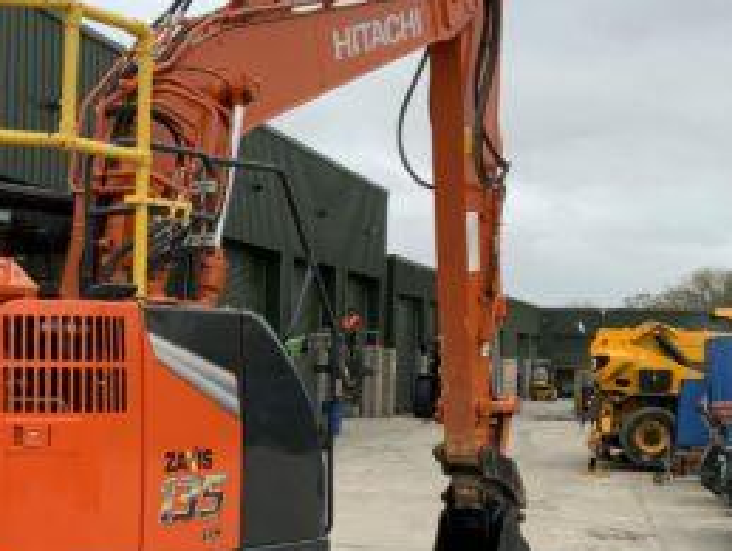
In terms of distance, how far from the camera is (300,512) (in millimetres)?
5715

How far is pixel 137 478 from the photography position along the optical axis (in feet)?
15.7

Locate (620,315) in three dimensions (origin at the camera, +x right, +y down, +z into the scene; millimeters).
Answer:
(10902, 1808, 64426)

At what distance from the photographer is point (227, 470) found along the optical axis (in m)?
5.25

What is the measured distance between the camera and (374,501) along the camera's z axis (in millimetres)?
17931

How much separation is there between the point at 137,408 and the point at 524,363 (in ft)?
196

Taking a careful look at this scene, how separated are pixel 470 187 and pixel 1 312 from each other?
4.37 meters

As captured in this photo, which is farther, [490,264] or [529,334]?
[529,334]

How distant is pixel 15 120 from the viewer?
1563 cm

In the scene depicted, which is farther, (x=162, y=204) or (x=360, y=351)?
(x=360, y=351)

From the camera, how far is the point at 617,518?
16350 mm

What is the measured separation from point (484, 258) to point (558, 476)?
1446 cm

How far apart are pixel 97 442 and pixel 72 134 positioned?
106 centimetres

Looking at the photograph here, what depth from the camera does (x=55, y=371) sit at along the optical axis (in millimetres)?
4554

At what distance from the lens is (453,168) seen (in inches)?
329

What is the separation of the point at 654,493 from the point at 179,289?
15.3 m

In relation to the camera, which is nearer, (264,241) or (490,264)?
(490,264)

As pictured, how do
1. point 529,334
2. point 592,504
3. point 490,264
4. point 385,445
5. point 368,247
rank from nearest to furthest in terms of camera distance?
point 490,264
point 592,504
point 385,445
point 368,247
point 529,334

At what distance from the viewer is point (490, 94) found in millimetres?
8522

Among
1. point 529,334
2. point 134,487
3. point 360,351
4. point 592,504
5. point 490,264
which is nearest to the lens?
point 134,487

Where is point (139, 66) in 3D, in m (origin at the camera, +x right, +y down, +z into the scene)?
(-0.85, -0.79, 5.41)

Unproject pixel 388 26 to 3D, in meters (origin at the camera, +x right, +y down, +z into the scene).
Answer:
(0.10, -1.25, 7.44)

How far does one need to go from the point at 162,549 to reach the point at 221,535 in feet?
1.18
